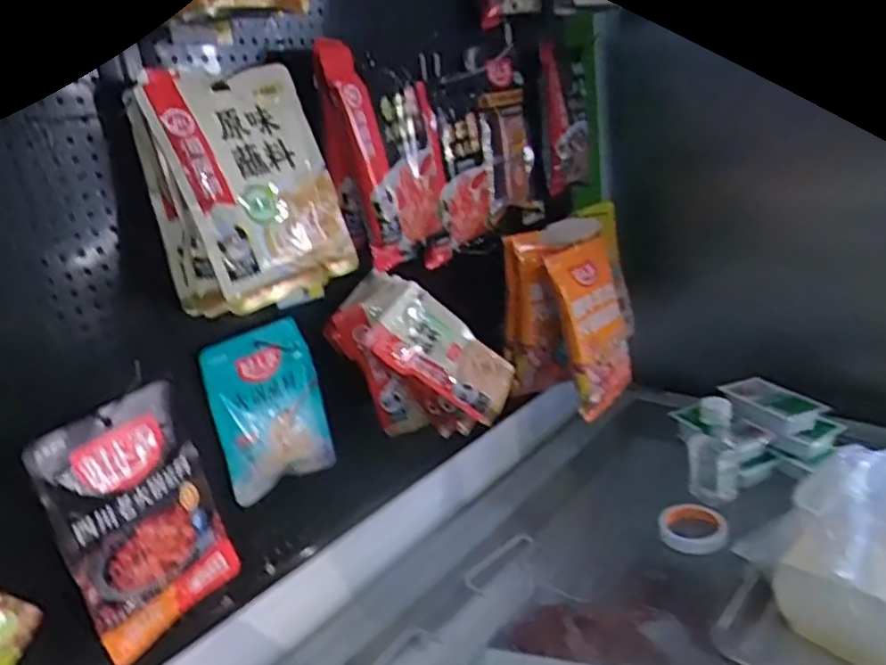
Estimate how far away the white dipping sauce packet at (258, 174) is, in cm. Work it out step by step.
Opposite edges: (180, 69), (250, 314)
Real size ≈ 23.8 cm
Apparent size = √((250 - 180)² + (314 - 69)²) = 255 px
Focal length ≈ 670 px
Distance = focal length × real size / apparent size = 670 × 23.8 / 255 = 62.5 cm
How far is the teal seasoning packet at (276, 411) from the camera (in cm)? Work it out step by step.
Opposite edges: (222, 341), (265, 496)
Real size ≈ 17.9 cm
Apparent size = √((265 - 222)² + (496 - 341)²) = 161 px
Distance = focal length × real size / apparent size = 670 × 17.9 / 161 = 74.5 cm
